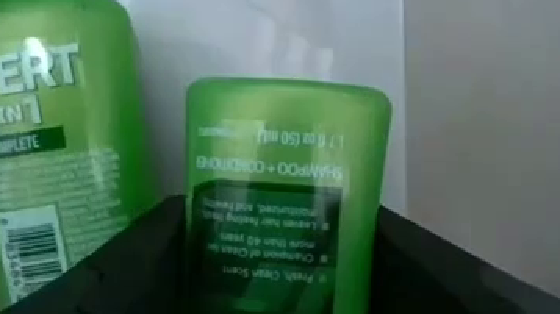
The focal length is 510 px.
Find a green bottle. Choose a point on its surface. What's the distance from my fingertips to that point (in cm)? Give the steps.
Where the fingertips would meet: pixel (269, 219), depth ≈ 10.9 cm
Green bottle: pixel (279, 238), depth ≈ 8.1 cm
Ahead = object depth - fingertip depth = 8.1 - 10.9 = -2.8 cm
Right of the fingertips ≈ -0.1 cm
Down from the fingertips ≈ -0.2 cm
Straight-line distance = √(ahead² + right² + down²) = √((-2.8)² + (-0.1)² + (-0.2)²) = 2.8 cm
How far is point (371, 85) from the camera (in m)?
0.132
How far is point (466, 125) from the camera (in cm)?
10.9
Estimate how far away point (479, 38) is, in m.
0.105
